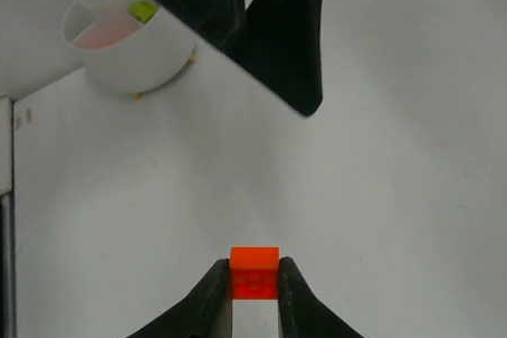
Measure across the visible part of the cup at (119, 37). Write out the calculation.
Real size ~ 15.5 cm
Endpoints: (74, 1), (170, 79)
Size in pixels = sqrt((170 - 74)**2 + (79 - 1)**2) = 124 px
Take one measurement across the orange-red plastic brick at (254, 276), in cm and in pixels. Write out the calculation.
Real size ~ 1.7 cm
Endpoints: (254, 246), (254, 299)
Size in pixels = 299 - 246 = 53 px
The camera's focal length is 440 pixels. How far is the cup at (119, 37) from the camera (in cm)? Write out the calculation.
Distance from the camera = focal length * real size / size in pixels = 440 * 15.5 / 124 = 55.0 cm
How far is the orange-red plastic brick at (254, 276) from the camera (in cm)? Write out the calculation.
Distance from the camera = focal length * real size / size in pixels = 440 * 1.7 / 53 = 14.1 cm
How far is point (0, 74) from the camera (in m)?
0.638
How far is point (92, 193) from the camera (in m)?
0.527
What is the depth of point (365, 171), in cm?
43.0
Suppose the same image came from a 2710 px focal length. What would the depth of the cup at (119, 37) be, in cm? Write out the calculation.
Distance from the camera = focal length * real size / size in pixels = 2710 * 15.5 / 124 = 338.8 cm
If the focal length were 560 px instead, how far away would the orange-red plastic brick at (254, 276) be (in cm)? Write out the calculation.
Distance from the camera = focal length * real size / size in pixels = 560 * 1.7 / 53 = 18.0 cm
